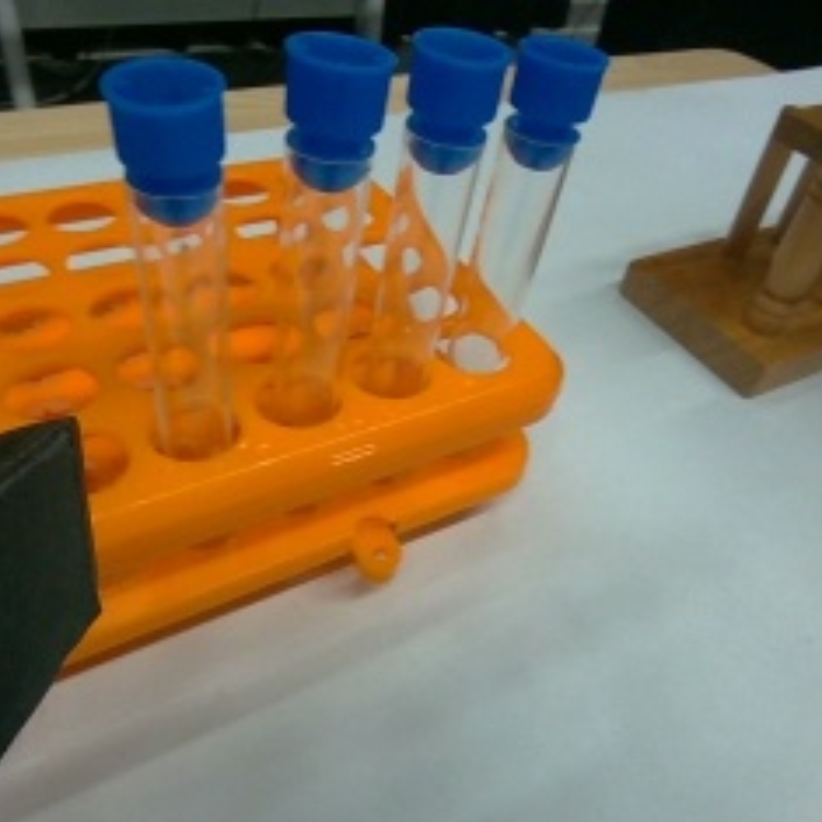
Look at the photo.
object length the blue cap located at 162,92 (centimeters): 2
